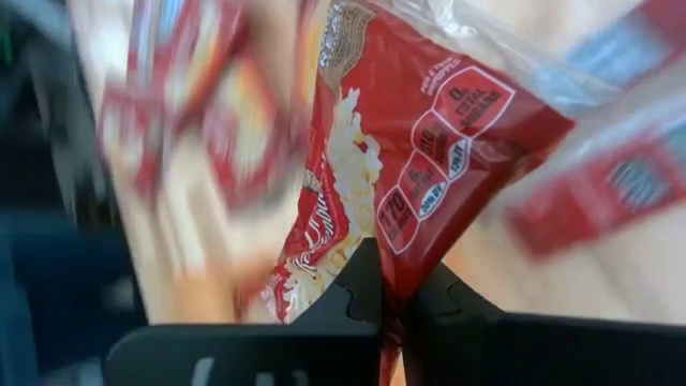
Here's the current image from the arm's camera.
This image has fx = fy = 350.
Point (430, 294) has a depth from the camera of 7 cm.
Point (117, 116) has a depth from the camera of 46 cm.
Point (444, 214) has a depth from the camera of 7 cm.
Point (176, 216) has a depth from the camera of 41 cm.
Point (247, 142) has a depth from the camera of 35 cm.
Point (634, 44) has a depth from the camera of 18 cm.
